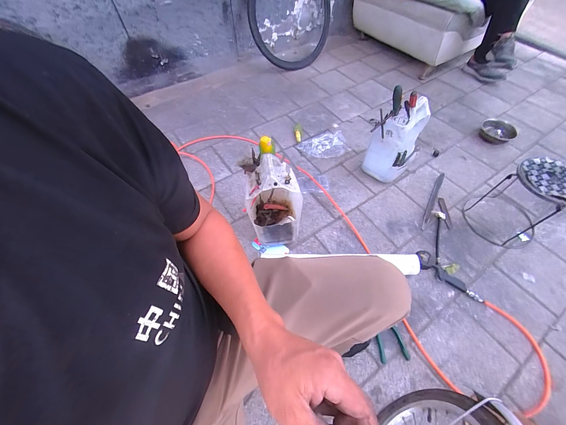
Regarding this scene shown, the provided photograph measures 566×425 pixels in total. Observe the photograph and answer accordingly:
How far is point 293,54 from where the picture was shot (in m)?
1.881

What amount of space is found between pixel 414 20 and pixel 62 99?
6.714 ft

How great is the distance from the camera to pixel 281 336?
0.280m

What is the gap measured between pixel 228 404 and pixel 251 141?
117.6 cm

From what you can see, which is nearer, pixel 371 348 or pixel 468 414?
pixel 468 414

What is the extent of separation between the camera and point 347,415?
0.248 metres

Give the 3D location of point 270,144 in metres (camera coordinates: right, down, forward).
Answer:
(-0.045, -0.240, 0.858)

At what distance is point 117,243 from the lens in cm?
19.0

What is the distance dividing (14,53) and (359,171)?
3.982ft

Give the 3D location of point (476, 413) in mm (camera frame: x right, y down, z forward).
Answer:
(412, 428, 515)

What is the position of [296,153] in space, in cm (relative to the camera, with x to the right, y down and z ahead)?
(7.0, -31.7, 130.5)

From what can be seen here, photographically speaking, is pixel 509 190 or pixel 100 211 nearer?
pixel 100 211

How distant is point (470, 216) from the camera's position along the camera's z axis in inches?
41.02

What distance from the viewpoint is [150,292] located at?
0.220 metres

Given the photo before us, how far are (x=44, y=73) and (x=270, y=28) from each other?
1861mm

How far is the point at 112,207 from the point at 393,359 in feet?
2.975

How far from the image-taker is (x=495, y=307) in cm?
85.6

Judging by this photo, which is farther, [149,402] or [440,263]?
[440,263]

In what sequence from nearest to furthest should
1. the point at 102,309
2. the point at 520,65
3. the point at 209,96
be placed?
the point at 102,309
the point at 209,96
the point at 520,65

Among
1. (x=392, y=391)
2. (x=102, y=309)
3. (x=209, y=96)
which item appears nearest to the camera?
(x=102, y=309)

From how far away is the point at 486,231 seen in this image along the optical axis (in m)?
1.011

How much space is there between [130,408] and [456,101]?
1.950 metres

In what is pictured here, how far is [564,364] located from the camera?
0.772 metres
